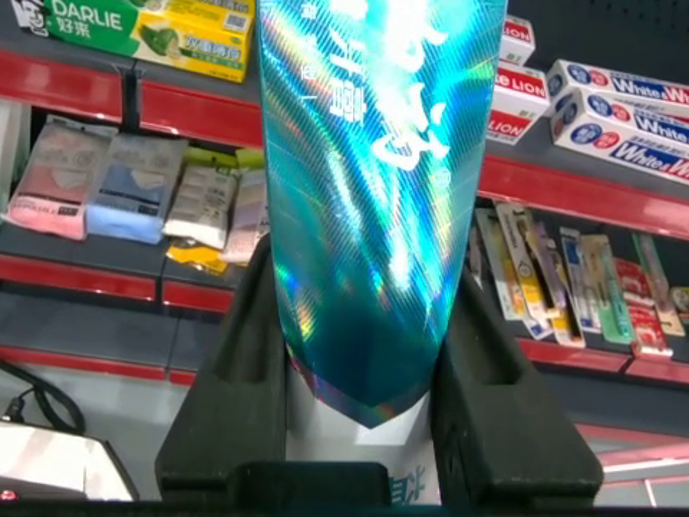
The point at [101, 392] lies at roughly 110.6 centimetres from the camera.
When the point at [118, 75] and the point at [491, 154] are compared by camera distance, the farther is the point at [491, 154].
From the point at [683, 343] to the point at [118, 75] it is 110.5 centimetres.
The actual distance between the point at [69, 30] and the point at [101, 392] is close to 97.4 centimetres.
